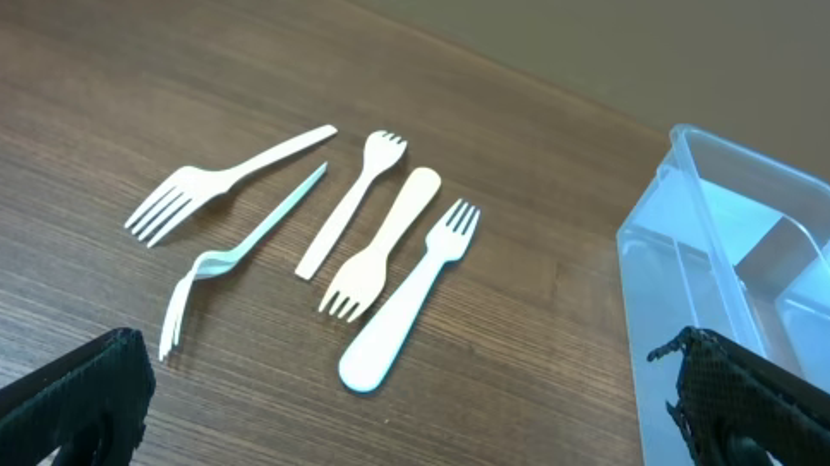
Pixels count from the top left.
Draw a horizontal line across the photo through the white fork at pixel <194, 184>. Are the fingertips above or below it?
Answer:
below
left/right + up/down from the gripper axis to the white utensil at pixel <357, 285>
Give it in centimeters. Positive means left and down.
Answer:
3.3, 12.7
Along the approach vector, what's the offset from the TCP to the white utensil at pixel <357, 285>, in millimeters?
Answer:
176
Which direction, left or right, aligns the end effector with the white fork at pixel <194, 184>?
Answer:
left
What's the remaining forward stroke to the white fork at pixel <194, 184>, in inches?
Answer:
8.1
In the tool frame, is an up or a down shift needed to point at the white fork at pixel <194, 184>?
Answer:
down
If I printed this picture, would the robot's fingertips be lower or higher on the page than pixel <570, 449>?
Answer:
higher
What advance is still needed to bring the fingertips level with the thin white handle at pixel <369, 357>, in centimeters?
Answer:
13.5
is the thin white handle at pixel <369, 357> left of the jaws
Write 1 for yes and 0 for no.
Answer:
1
